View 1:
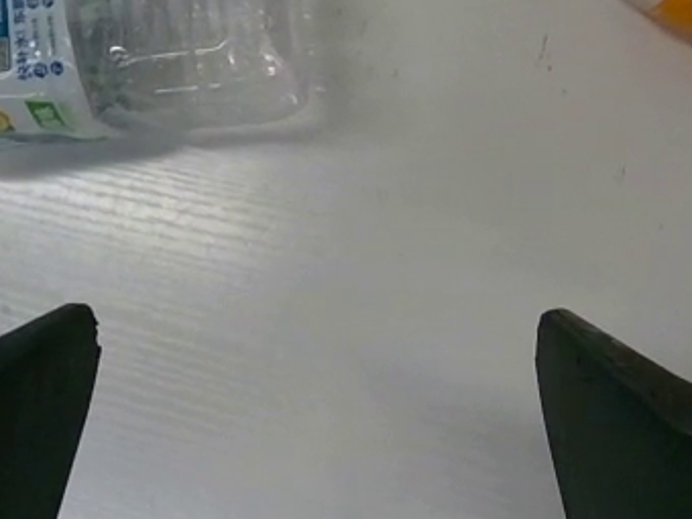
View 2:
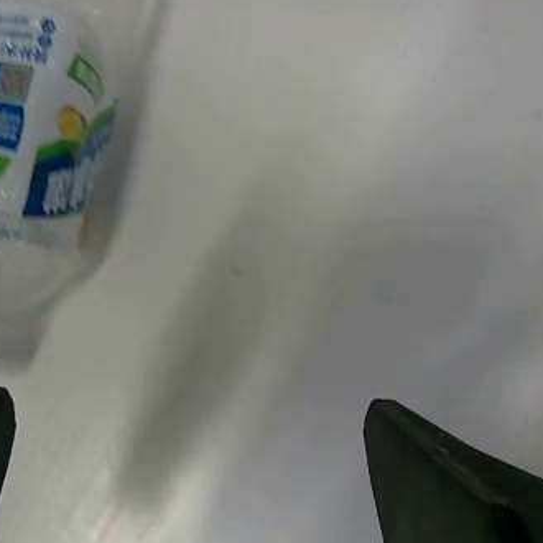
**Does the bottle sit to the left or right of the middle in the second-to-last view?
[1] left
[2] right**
1

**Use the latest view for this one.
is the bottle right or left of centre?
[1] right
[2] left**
2

